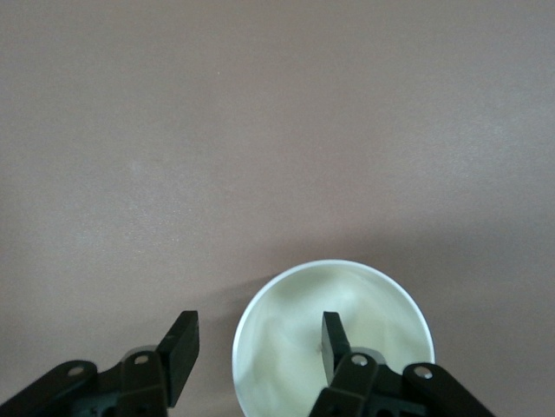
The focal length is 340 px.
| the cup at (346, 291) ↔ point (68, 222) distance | 7.0 inches |
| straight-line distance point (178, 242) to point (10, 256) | 4.2 inches |
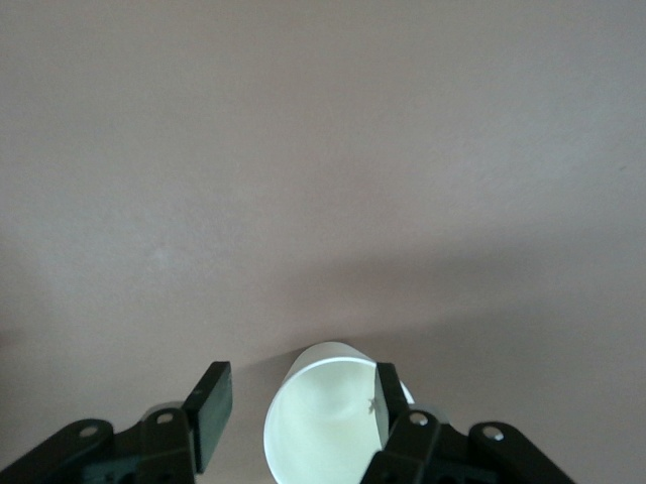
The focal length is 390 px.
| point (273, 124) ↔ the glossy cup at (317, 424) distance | 8.2 inches |
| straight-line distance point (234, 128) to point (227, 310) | 5.0 inches |
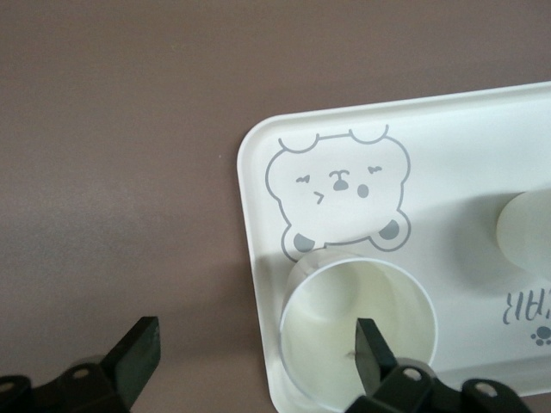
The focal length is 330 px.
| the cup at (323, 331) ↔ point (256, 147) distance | 5.4 inches |
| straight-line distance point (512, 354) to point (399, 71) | 8.9 inches |
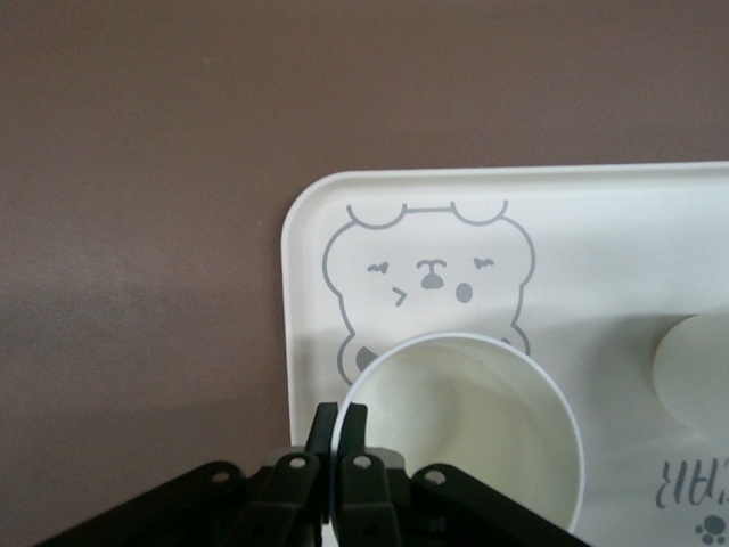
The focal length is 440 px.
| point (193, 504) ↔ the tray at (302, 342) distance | 4.4 inches |
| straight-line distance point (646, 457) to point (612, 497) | 1.0 inches |
